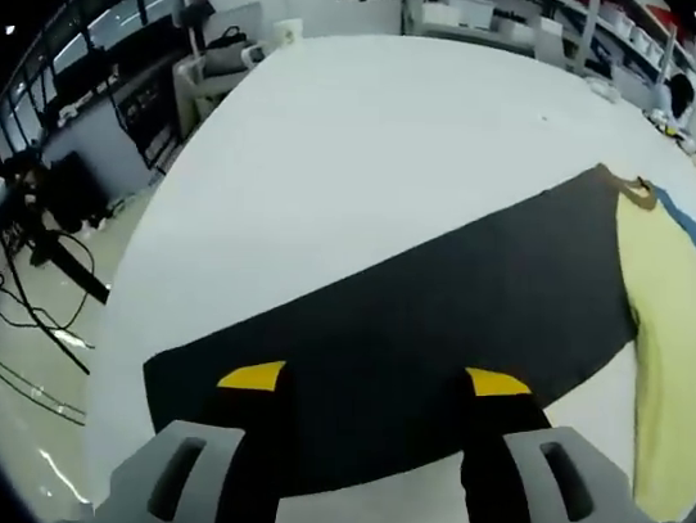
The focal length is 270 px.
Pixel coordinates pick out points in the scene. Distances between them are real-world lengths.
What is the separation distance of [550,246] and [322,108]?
10.84 inches

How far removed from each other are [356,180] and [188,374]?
0.176 metres

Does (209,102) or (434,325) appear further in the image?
(209,102)

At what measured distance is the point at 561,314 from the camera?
0.414 feet

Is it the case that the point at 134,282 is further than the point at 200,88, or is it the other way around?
the point at 200,88

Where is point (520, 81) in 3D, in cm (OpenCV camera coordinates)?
(35.2, -37.2, 38.6)

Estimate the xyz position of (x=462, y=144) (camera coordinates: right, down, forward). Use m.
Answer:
(0.110, -0.113, 0.230)

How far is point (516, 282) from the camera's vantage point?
14.2 cm

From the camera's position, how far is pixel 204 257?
0.170 meters

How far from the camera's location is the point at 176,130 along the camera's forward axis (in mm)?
1694

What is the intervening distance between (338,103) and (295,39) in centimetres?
46.6

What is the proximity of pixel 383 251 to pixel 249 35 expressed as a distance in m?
2.015

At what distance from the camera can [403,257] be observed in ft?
0.520

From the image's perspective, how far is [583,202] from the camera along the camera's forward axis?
0.178 meters

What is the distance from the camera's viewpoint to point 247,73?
1290 mm

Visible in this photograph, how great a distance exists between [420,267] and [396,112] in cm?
20.6

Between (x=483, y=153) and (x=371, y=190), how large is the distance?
125 millimetres

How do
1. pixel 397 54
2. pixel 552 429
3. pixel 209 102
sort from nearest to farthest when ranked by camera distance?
pixel 552 429
pixel 397 54
pixel 209 102

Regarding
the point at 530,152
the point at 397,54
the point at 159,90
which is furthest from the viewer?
the point at 159,90

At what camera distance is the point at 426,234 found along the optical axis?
0.170 metres

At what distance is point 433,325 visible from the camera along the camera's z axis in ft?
0.435

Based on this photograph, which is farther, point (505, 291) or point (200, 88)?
point (200, 88)

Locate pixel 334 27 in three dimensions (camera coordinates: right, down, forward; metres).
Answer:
(-0.159, -1.971, 1.676)
